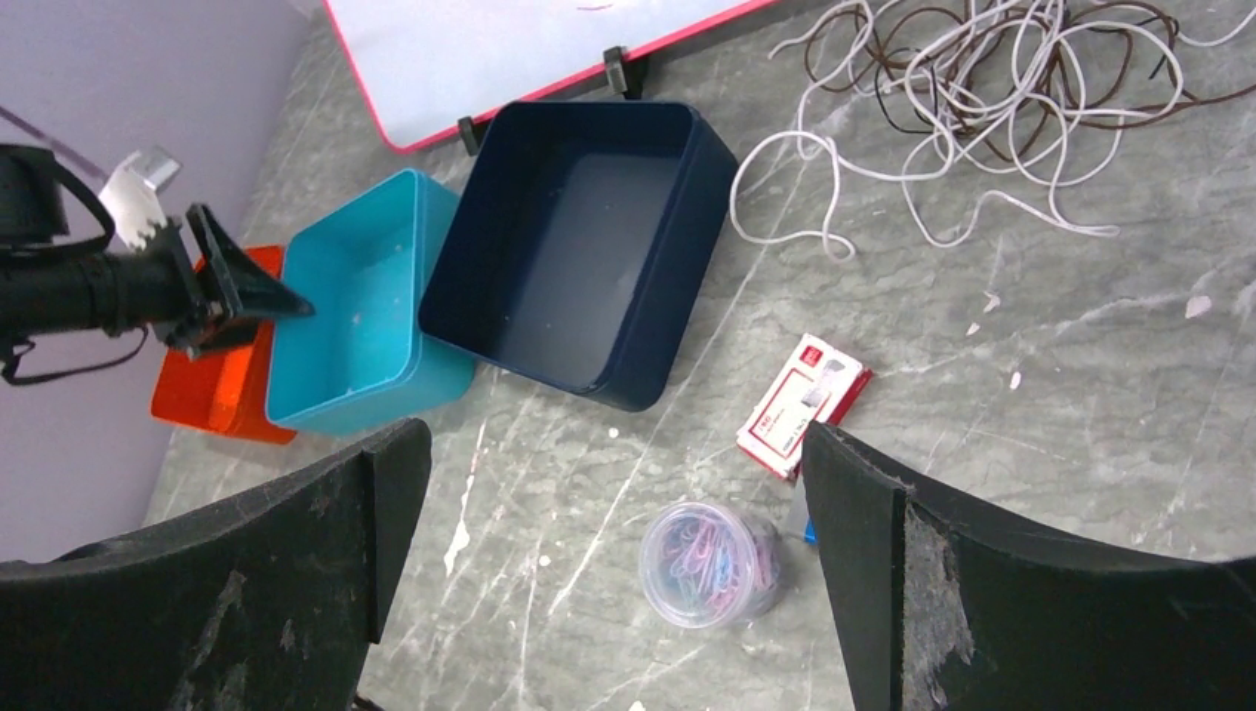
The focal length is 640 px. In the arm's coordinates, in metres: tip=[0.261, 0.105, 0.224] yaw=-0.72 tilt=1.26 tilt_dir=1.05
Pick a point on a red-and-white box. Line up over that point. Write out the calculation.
Red-and-white box: at (822, 378)
Spot straight below the gripper: (852, 510)
Gap right in the picture ~ -0.005 m
Gap up in the picture ~ 0.066 m
Picture right, in the arm's axes = (cos(yaw), sin(yaw)) = (cos(-0.72), sin(-0.72)) = (0.752, -0.659)
Picture up, in the arm's axes = (-sin(yaw), cos(yaw)) = (0.659, 0.752)
Move = gap right * picture right + gap up * picture up = -0.005 * (0.752, -0.659) + 0.066 * (0.659, 0.752) = (0.040, 0.053) m
Goal = tip + move = (0.261, 0.105) + (0.040, 0.053) = (0.301, 0.158) m
Distance to move = sqrt(0.040**2 + 0.053**2) = 0.066 m
Lined up before moving (within 0.02 m)? 0.066 >= 0.02, so no
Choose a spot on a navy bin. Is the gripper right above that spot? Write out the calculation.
Navy bin: at (590, 214)
Spot straight below the gripper: (852, 510)
Gap right in the picture ~ -0.166 m
Gap up in the picture ~ 0.221 m
Picture right, in the arm's axes = (cos(yaw), sin(yaw)) = (cos(-0.72), sin(-0.72)) = (0.752, -0.659)
Picture up, in the arm's axes = (-sin(yaw), cos(yaw)) = (0.659, 0.752)
Move = gap right * picture right + gap up * picture up = -0.166 * (0.752, -0.659) + 0.221 * (0.659, 0.752) = (0.021, 0.276) m
Goal = tip + move = (0.261, 0.105) + (0.021, 0.276) = (0.282, 0.381) m
Distance to move = sqrt(0.021**2 + 0.276**2) = 0.277 m
Lined up (within 0.02 m)? 0.277 >= 0.02, so no
